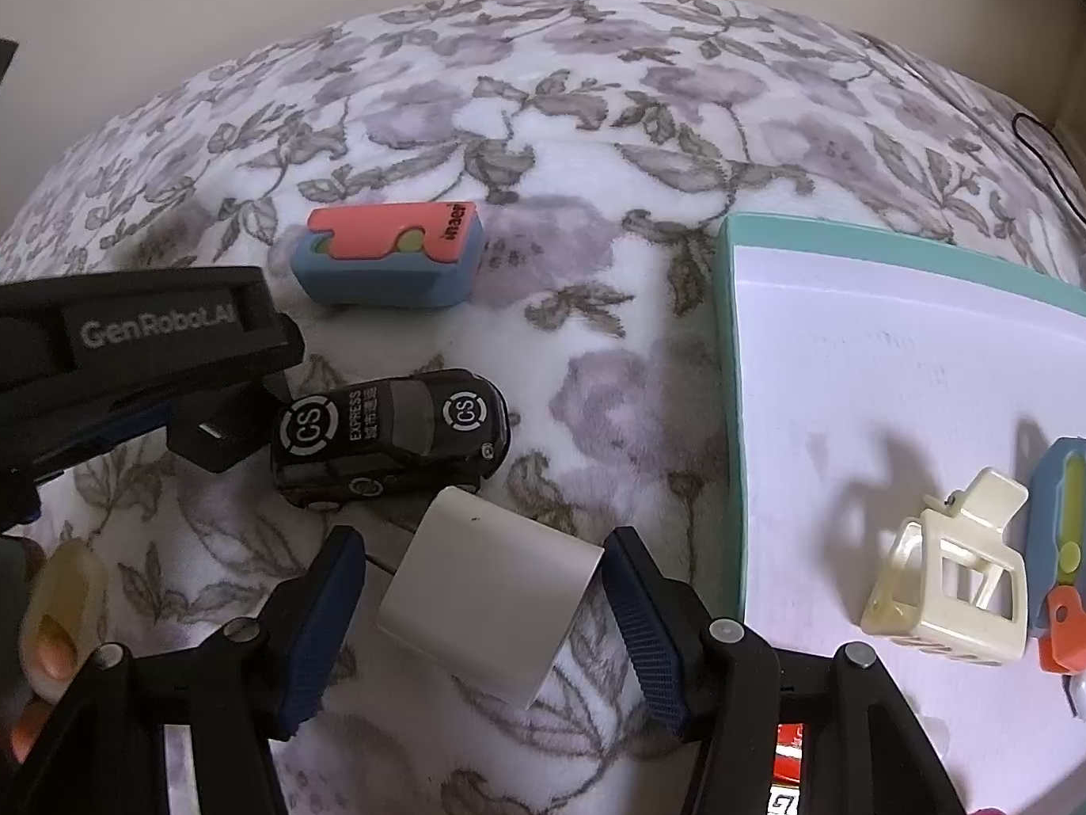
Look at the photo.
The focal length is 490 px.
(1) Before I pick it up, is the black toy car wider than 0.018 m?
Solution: Yes.
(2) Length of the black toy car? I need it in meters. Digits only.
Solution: 0.068
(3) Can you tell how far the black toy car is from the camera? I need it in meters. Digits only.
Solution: 0.132
